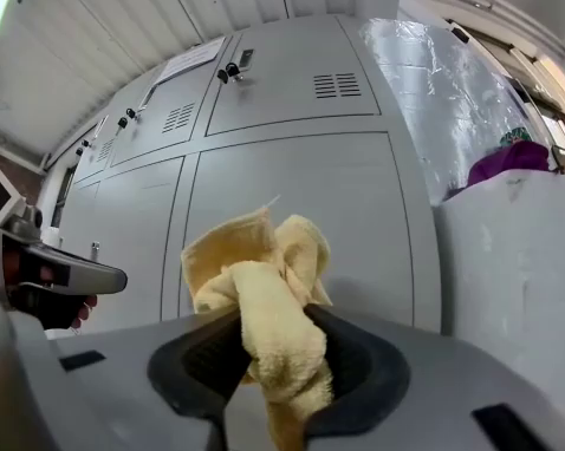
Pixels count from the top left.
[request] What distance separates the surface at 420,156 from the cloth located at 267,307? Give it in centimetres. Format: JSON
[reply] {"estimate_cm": 29.6}
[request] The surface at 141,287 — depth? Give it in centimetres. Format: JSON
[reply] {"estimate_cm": 21.4}
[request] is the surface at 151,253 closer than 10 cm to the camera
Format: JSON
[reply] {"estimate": false}
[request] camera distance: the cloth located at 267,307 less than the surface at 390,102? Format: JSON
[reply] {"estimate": true}
